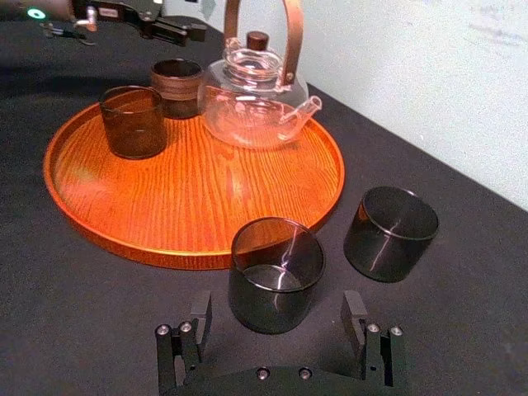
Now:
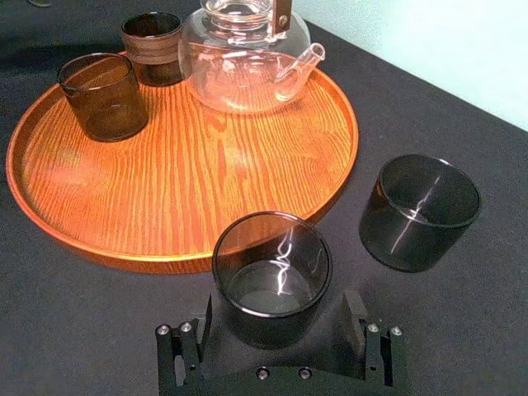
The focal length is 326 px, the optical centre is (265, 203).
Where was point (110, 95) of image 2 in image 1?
[138, 120]
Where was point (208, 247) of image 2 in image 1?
[218, 249]
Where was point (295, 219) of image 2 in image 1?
[300, 226]
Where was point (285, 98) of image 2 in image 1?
[285, 137]
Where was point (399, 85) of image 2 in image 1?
[378, 137]
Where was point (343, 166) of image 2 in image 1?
[331, 196]
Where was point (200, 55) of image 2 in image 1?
[218, 96]
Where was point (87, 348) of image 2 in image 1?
[111, 323]
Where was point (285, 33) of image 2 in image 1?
[290, 86]
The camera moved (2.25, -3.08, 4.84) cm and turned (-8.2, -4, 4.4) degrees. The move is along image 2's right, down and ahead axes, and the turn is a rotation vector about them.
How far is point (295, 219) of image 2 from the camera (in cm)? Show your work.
In image 1: (300, 226)
Lens distortion: small
Without the rotation = (300, 226) rotated by (8.2, 4, -4.4) degrees = (323, 176)
Disparity in y = 176 - 219 = -43 px
Pixels from centre = 176 - 203 = -27 px
Depth = (focal length · move down - pixels from centre · move ahead) / disparity = (326 · (-3.08) - (-27) · 4.84) / (-43) = (-1004.08 - (-130.68)) / (-43) = -873.4 / (-43) = 20.3 cm
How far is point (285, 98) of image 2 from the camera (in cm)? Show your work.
In image 1: (285, 137)
Lens distortion: small
Without the rotation = (285, 137) rotated by (8.2, 4, -4.4) degrees = (302, 84)
Disparity in x = 302 - 285 = 17 px
Pixels from centre = 302 - 265 = 37 px
Depth = (focal length · move right - pixels from centre · move ahead) / disparity = (326 · 2.25 - 37 · 4.84) / 17 = (733.5 - 179.08) / 17 = 554.42 / 17 = 32.6 cm
